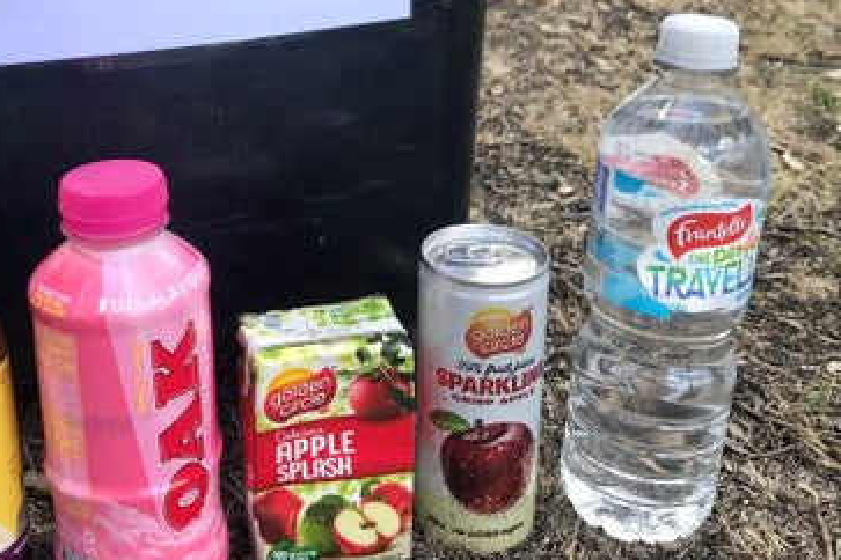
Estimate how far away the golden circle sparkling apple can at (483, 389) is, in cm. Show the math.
Opposite edges: (485, 224), (475, 552)
Physical size: about 13.5 cm
Apparent size = sqrt((485 - 475)^2 + (552 - 224)^2) = 328 px
Focal length: about 1180 px
Depth = focal length * physical size / apparent size = 1180 * 13.5 / 328 = 48.6 cm
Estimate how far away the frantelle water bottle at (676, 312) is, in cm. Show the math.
Opposite edges: (703, 13), (640, 543)
Physical size: about 24.9 cm
Apparent size = sqrt((703 - 640)^2 + (543 - 13)^2) = 534 px
Depth = focal length * physical size / apparent size = 1180 * 24.9 / 534 = 55.0 cm
